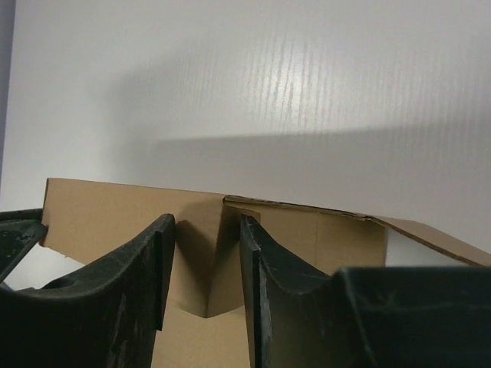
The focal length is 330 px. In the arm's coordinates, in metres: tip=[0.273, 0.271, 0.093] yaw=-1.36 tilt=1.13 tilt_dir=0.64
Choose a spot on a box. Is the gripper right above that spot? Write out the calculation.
Box: pixel (97, 214)
Spot straight below the gripper: (207, 224)
Offset right in the picture ≈ -0.077 m
Offset up in the picture ≈ 0.004 m
Picture right, in the arm's axes = (cos(yaw), sin(yaw)) = (cos(-1.36), sin(-1.36)) = (0.209, -0.978)
Picture up, in the arm's axes = (-sin(yaw), cos(yaw)) = (0.978, 0.209)
Move = offset right · picture right + offset up · picture up = -0.077 · (0.209, -0.978) + 0.004 · (0.978, 0.209) = (-0.012, 0.076) m
Goal = tip + move = (0.273, 0.271) + (-0.012, 0.076) = (0.261, 0.347) m
Length of the move = √((-0.012)² + 0.076²) = 0.077 m
Lined up (within 0.02 m)? 0.077 ≥ 0.02, so no
